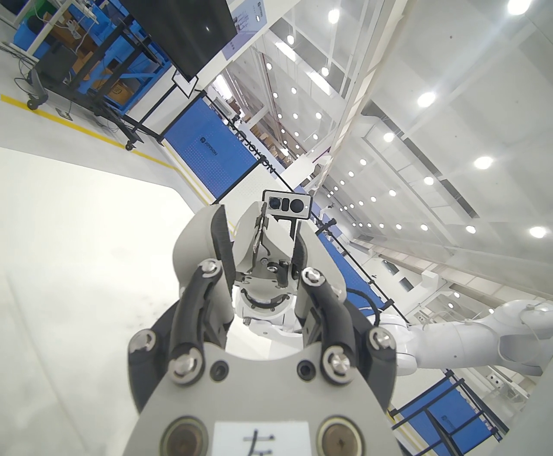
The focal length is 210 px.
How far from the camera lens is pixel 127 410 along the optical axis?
20.9 centimetres

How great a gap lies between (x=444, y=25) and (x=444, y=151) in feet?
6.84

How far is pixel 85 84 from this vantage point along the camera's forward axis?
6.648ft

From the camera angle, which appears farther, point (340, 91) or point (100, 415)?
point (340, 91)

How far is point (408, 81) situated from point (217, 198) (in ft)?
13.01

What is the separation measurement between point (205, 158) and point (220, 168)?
305 mm

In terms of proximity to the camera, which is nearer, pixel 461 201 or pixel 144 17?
pixel 144 17

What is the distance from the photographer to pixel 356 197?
6.79m

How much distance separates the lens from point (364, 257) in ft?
21.67

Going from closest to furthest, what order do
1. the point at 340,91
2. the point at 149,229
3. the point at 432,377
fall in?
the point at 149,229 < the point at 432,377 < the point at 340,91

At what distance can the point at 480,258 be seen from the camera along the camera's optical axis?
14.870 ft

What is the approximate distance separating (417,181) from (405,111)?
5.779 ft

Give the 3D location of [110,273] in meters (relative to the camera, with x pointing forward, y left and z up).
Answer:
(0.306, 0.242, -0.070)

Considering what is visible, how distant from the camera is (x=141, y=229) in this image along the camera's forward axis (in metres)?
0.44

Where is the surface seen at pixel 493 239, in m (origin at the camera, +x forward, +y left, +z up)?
(3.934, -4.646, -0.228)

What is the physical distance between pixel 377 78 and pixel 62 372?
5484 millimetres

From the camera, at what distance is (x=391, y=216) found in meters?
6.29

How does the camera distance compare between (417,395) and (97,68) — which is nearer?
(97,68)

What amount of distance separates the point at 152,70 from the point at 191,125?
987mm

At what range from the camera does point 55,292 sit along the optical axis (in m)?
0.23

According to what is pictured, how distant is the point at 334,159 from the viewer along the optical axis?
21.582 feet

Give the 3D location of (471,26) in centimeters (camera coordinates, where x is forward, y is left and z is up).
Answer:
(220.5, -259.7, 258.0)

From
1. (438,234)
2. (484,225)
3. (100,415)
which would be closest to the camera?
(100,415)
